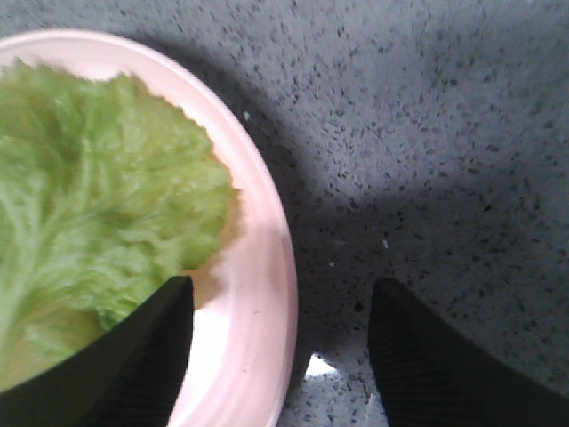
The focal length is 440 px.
Prompt: How far must I translate sideways so my jaws align with the pink plate at (x=237, y=375)?
Response: Left: 1.6 centimetres.

Prompt: From the camera, how far is the pink plate at (x=237, y=375)?
Response: 16.0 centimetres.

Prompt: vertical distance from gripper axis to the pink plate at (x=237, y=375) (tool frame)?
Response: Down: 4.5 centimetres.

